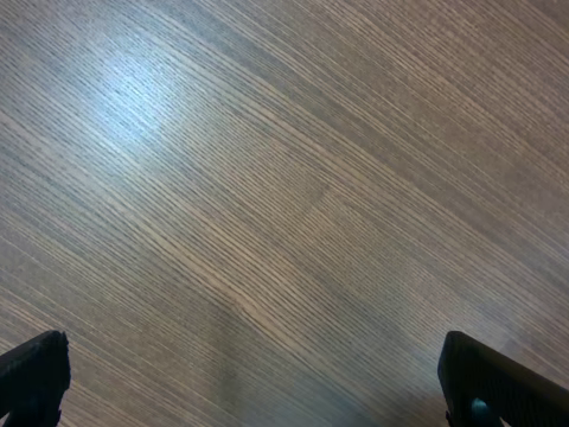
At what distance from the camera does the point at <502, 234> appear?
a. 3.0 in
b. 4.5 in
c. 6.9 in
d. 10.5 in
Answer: d
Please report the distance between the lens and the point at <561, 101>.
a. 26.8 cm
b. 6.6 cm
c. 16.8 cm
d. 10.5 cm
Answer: a
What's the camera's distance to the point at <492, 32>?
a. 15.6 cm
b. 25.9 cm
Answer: b
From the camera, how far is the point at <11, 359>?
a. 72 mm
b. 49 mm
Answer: a
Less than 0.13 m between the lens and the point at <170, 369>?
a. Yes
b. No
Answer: b
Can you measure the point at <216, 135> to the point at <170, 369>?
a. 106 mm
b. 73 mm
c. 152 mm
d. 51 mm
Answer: c
